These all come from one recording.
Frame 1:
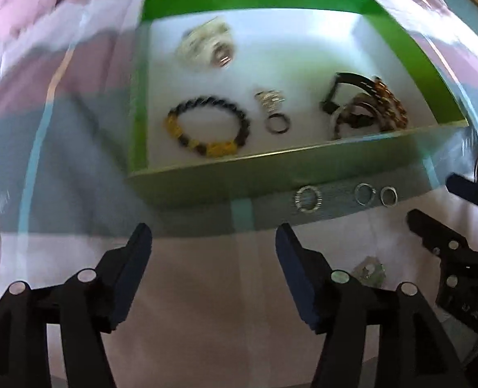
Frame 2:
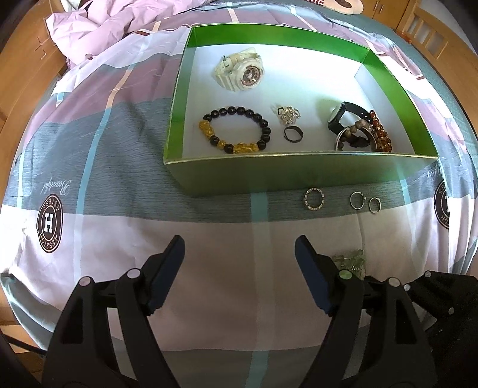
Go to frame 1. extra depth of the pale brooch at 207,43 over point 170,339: 4.2 cm
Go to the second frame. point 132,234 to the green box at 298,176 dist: 15.9 cm
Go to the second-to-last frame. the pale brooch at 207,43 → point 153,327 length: 24.5 cm
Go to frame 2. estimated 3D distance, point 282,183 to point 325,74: 22.8 cm
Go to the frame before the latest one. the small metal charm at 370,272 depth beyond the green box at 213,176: 3.9 cm
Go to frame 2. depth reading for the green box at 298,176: 13.5 cm
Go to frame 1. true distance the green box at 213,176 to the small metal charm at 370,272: 15.1 cm
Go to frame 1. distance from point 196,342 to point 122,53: 31.2 cm
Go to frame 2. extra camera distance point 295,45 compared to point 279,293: 5.3 cm
